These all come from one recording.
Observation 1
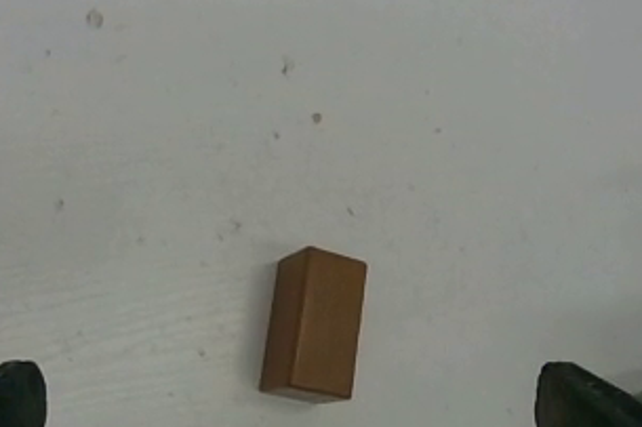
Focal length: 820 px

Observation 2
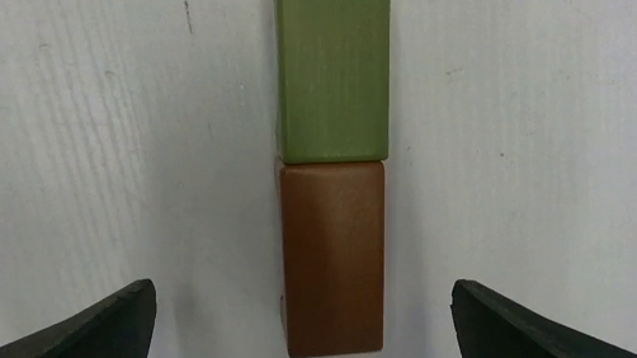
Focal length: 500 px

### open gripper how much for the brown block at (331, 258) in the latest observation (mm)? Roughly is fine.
29 mm

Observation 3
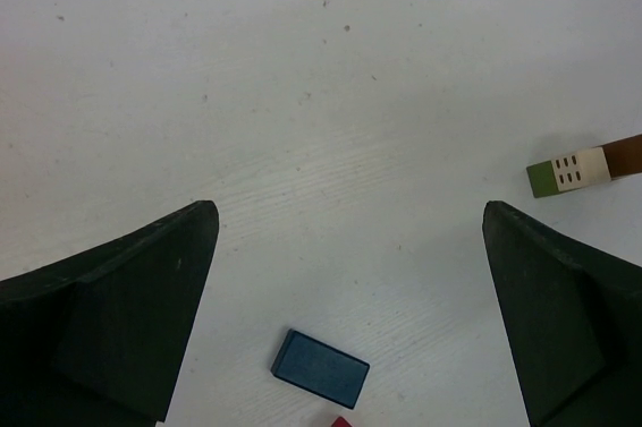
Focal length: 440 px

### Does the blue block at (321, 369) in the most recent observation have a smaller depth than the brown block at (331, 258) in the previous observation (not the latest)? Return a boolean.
false

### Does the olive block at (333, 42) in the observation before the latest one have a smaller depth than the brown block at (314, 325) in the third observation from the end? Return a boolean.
true

